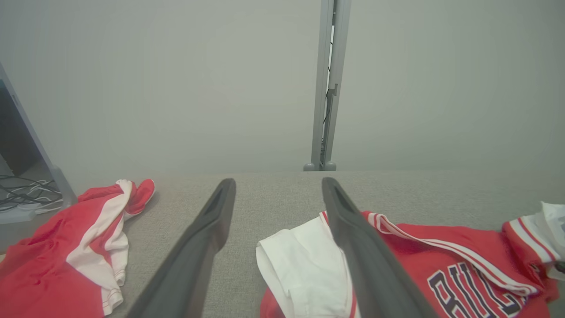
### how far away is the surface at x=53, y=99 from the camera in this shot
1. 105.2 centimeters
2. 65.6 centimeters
2. 65.6 centimeters

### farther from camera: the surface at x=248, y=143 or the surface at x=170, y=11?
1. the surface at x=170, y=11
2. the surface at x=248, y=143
2. the surface at x=248, y=143

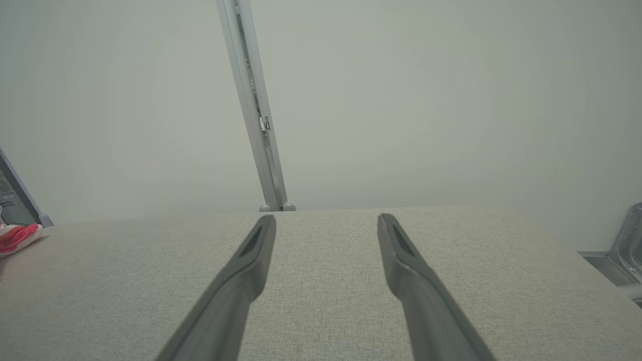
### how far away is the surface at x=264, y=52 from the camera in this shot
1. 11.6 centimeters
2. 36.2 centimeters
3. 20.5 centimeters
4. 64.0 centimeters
4. 64.0 centimeters

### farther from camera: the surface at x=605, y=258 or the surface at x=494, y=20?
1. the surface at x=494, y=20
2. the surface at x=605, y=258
2. the surface at x=605, y=258

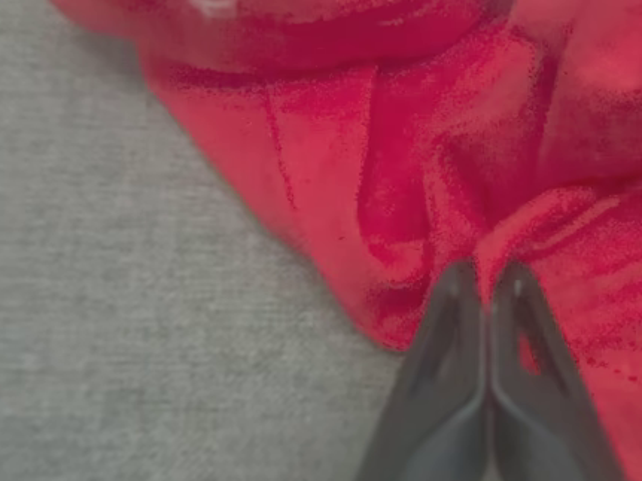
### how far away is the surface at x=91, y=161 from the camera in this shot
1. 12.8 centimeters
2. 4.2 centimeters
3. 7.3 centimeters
1. 12.8 centimeters

